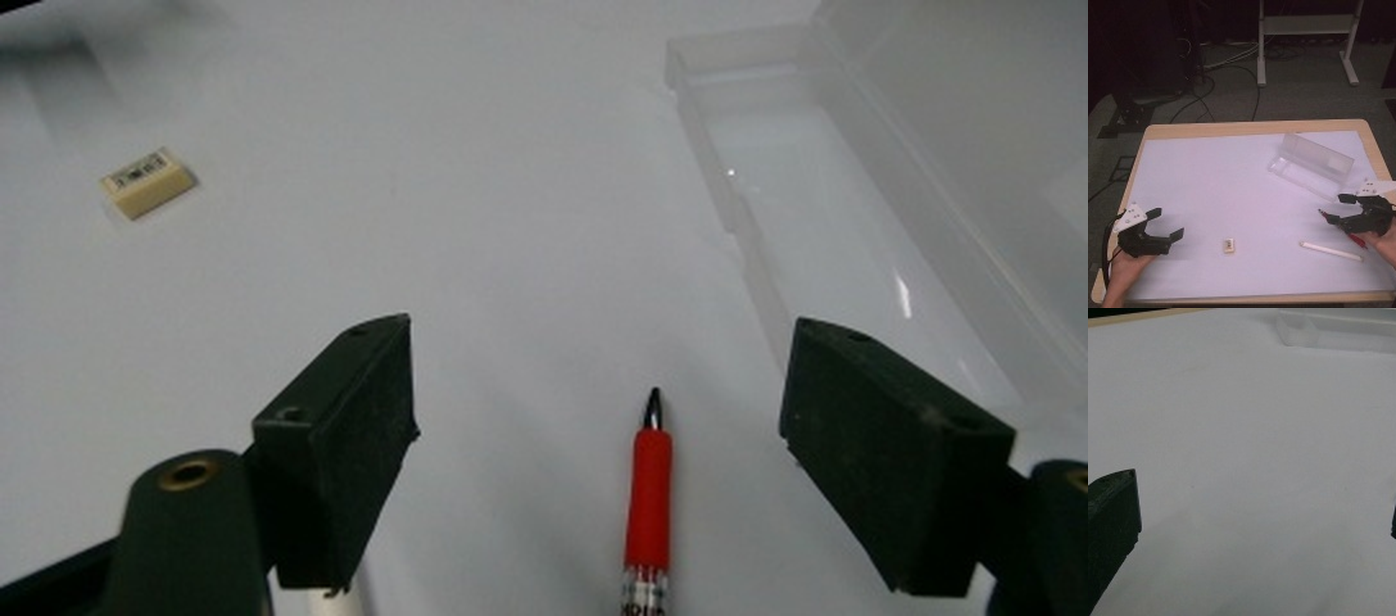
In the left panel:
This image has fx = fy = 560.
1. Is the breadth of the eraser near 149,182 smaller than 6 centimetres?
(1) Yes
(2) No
(1) Yes
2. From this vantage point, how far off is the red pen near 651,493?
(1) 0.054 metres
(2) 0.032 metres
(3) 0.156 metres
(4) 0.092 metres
(3) 0.156 metres
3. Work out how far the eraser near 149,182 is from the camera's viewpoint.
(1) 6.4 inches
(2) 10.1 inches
(2) 10.1 inches
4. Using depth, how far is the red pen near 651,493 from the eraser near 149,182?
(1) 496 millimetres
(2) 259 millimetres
(2) 259 millimetres
